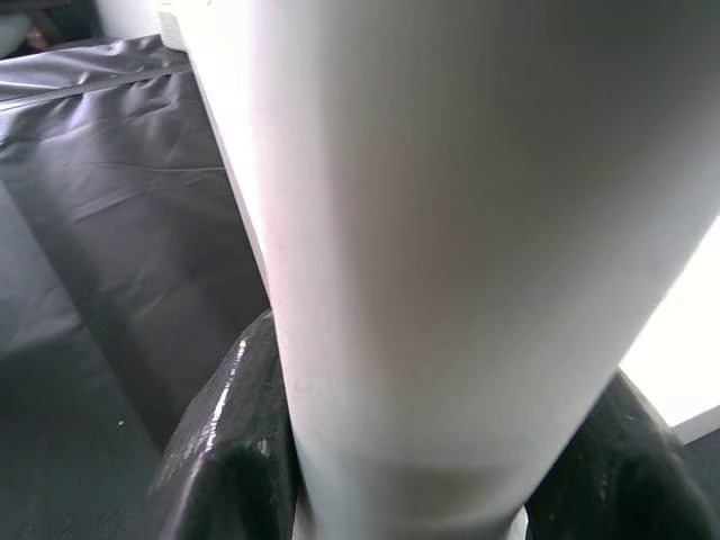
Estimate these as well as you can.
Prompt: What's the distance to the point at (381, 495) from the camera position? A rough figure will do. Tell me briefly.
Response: Close to 58 mm.

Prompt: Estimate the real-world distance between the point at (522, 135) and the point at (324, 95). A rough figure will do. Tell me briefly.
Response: approx 20 mm

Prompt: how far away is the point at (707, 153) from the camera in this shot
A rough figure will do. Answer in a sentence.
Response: It's roughly 45 mm from the lens.

